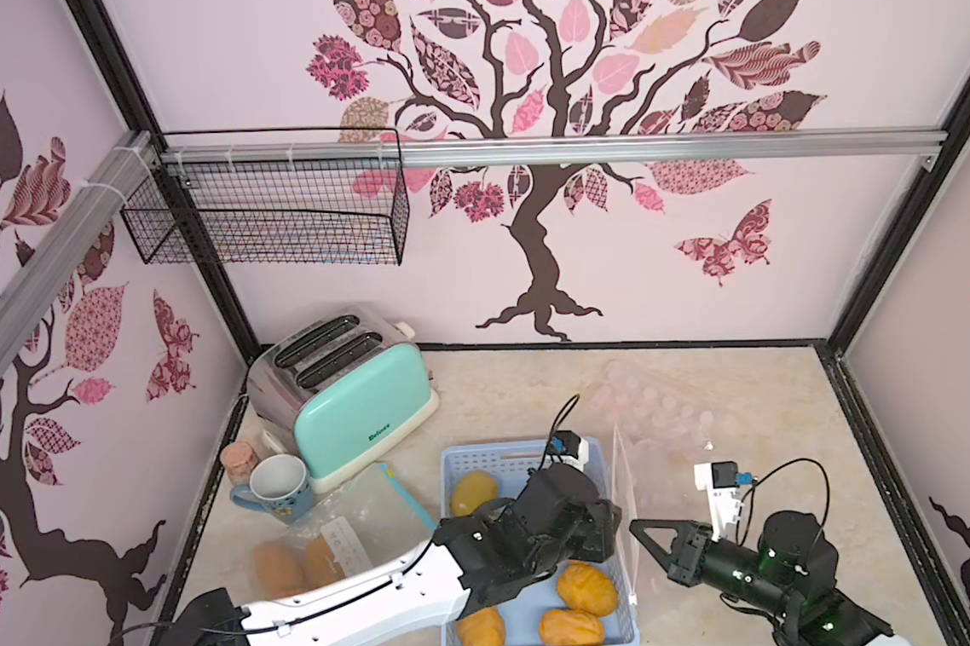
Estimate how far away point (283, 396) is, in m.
0.960
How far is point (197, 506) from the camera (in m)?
1.064
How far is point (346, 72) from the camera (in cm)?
86.9
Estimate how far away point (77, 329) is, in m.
0.786
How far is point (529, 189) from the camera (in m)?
1.030
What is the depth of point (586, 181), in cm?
101.6
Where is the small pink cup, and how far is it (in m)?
(239, 458), 0.932 m
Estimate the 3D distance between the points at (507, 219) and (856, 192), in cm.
59.3
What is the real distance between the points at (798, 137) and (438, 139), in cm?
54.9
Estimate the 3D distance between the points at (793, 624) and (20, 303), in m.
0.872
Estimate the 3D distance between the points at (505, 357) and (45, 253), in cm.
73.6
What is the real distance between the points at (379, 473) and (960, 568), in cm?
92.2
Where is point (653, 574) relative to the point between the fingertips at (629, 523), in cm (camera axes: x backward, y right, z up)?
2.4, 2.4, -5.7
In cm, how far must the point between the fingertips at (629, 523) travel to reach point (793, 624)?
21.6
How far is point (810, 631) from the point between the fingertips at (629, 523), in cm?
22.7
